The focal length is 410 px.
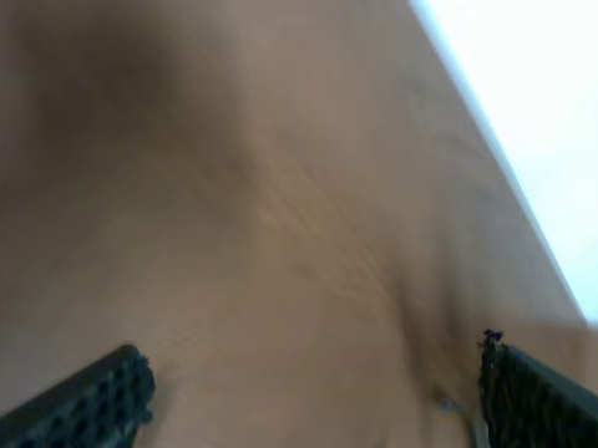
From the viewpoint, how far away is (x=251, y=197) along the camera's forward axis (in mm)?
279

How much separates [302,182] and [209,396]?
16.2 centimetres

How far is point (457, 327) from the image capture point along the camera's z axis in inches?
18.93

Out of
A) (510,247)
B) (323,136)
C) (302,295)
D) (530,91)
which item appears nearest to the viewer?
(302,295)

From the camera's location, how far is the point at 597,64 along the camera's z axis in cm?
44.2

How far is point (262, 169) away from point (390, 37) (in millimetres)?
226

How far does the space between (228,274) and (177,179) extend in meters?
0.068

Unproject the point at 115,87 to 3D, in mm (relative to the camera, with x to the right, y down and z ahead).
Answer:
(-98, -73, 221)

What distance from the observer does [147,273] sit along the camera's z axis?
229 mm

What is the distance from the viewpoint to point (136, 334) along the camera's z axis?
0.223 m

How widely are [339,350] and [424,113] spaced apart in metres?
0.276

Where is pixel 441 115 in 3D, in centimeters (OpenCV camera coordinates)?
(17.1, -13.0, 47.5)

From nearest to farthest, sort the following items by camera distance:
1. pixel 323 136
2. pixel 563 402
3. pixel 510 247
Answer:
pixel 563 402
pixel 323 136
pixel 510 247

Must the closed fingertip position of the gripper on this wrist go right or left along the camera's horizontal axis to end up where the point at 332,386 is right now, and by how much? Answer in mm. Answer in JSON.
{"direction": "right", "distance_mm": 23}

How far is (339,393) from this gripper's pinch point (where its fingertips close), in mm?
261

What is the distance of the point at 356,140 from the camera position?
1.184 ft

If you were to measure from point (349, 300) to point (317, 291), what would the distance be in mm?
41

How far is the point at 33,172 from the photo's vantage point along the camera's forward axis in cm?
19.4

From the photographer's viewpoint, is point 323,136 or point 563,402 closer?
point 563,402

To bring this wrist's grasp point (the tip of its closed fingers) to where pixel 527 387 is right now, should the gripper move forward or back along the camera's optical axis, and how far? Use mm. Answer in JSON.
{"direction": "back", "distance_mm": 17}

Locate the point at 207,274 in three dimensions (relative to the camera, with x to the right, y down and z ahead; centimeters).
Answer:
(-5.6, 3.1, 25.3)

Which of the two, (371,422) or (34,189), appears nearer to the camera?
(34,189)

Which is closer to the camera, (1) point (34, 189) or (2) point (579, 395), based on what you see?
(2) point (579, 395)

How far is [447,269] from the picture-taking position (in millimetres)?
470

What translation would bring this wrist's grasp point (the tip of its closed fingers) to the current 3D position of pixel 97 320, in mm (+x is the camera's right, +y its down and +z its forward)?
(-106, 15, 115)

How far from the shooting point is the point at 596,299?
85.9 cm
